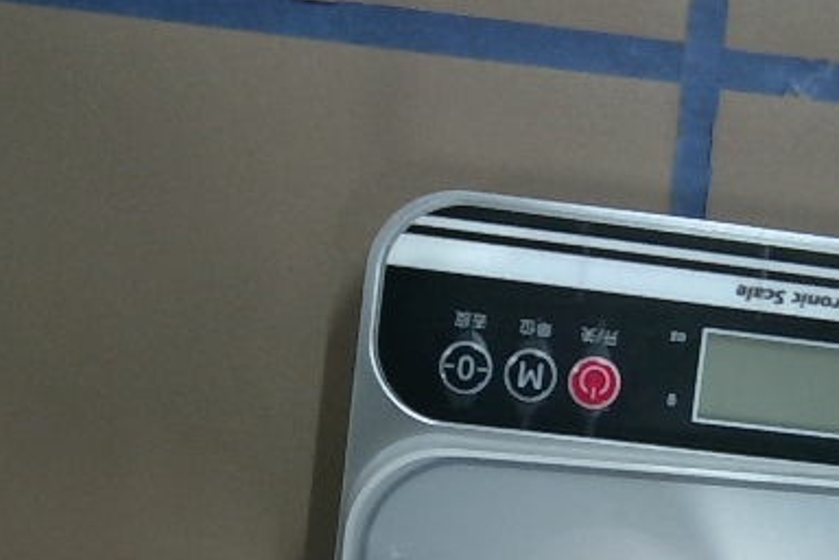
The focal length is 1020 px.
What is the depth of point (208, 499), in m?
0.243
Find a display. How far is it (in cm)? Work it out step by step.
Position in the image: (757, 381)
Edge pixels: (805, 432), (816, 343)
Size in pixels = √((816 − 805)² + (432 − 343)²) = 90 px
Actual size ≈ 2.1 cm
Distance = focal length × actual size ÷ size in pixels = 1020 × 2.1 ÷ 90 = 23.8 cm
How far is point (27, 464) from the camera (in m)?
0.239
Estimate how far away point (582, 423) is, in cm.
23.0
